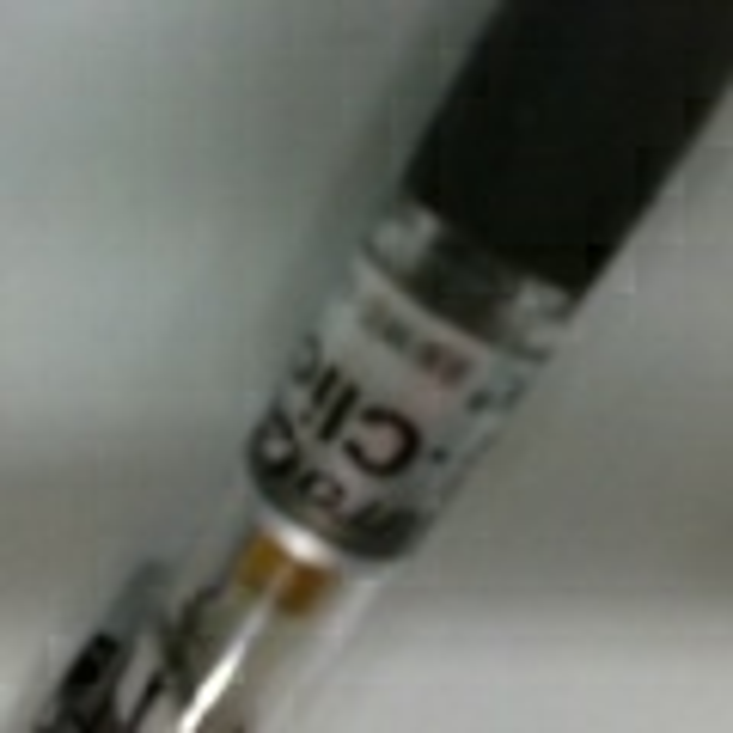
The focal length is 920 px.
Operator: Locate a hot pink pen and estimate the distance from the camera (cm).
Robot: not in the image
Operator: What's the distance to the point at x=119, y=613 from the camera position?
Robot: about 7 centimetres
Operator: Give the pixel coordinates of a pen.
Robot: x=430, y=351
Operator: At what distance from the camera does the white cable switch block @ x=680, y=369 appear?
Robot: can't see any white cable switch block
